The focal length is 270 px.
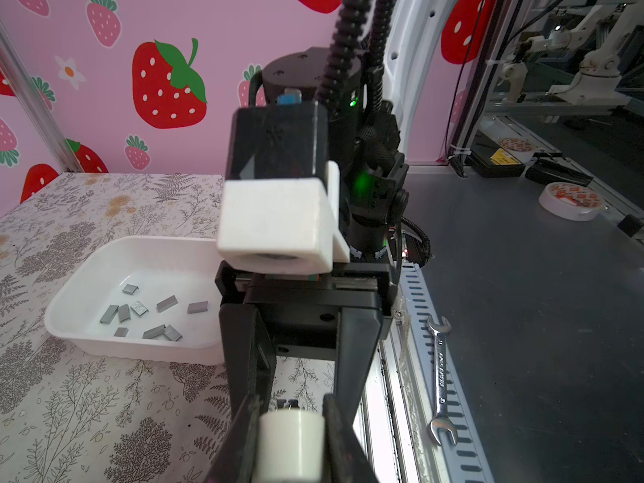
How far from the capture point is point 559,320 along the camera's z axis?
1.322 feet

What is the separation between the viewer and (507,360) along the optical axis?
35.5 centimetres

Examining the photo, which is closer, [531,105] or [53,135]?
[53,135]

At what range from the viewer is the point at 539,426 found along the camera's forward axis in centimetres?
30.5

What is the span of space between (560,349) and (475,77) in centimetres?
49.3

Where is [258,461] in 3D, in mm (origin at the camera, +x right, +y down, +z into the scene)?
(-18, 56, 70)

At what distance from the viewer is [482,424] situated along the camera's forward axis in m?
0.301

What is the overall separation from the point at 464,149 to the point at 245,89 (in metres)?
0.527

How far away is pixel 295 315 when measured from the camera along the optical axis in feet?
0.477

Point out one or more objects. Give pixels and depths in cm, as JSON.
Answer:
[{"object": "white stapler", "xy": [291, 449], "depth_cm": 7.0}, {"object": "slotted rail", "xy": [415, 305], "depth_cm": 40.5}, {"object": "wrench", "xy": [440, 376], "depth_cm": 32.7}, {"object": "tray", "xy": [85, 272], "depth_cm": 34.1}, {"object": "floral table", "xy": [1, 397], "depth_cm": 27.2}]

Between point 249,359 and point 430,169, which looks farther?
point 430,169

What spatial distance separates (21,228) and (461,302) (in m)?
0.819

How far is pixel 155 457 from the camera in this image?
250 millimetres

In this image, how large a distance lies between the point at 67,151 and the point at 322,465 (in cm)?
96.3

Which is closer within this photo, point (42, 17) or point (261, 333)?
point (261, 333)

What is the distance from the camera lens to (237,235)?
0.076m

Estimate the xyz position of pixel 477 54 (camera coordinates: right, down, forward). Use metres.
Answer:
(0.299, -0.340, 0.581)

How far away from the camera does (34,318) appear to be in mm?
347
